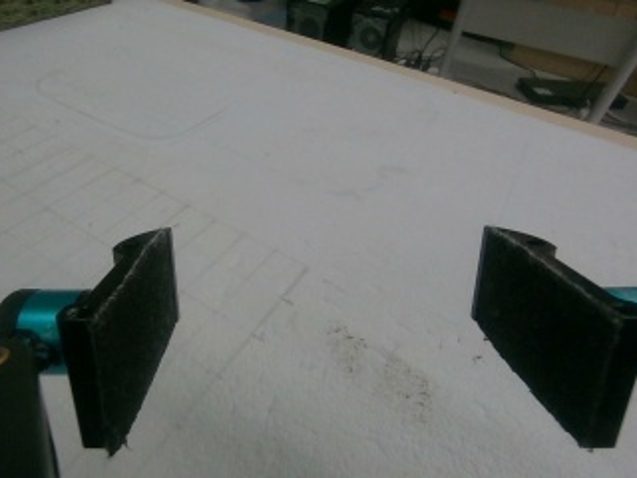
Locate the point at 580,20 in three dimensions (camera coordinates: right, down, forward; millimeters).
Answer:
(899, -755, 1572)

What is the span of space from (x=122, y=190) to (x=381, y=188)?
0.155 metres

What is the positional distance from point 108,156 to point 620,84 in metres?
1.847

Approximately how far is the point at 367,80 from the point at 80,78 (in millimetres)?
242

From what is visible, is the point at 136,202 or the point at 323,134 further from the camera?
the point at 323,134

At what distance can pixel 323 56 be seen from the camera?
42.1 cm

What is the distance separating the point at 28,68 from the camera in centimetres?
33.2

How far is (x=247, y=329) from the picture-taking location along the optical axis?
0.607 feet

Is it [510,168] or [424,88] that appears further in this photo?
[424,88]

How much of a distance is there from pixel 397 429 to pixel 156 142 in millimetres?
224

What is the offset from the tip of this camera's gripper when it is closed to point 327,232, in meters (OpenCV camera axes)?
(0.006, -0.010, 0.125)

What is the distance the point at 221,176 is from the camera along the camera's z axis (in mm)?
261

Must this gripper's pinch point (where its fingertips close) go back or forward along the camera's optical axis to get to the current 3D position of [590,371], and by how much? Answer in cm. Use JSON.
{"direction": "back", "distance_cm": 4.1}

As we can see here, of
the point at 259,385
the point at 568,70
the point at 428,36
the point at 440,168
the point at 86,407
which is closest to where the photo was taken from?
the point at 86,407

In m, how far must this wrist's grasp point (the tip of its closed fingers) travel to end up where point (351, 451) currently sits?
0.082

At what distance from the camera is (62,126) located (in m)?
0.279

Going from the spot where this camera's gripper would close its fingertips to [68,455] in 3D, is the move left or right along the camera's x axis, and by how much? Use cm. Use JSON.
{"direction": "left", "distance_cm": 8.3}

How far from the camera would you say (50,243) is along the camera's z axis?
0.667 ft

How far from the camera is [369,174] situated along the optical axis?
0.284 metres

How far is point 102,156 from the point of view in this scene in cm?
26.0

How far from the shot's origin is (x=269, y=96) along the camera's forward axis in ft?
1.134

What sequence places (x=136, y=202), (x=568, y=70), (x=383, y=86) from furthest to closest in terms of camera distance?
(x=568, y=70) > (x=383, y=86) > (x=136, y=202)

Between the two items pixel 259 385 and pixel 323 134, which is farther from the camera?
pixel 323 134

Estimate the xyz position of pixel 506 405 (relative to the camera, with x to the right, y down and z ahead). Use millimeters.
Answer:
(74, 66, 178)

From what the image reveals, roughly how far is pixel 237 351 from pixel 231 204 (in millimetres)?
95

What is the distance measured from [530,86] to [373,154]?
6.819ft

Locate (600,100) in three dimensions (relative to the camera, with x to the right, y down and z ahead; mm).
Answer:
(1020, -505, 1664)
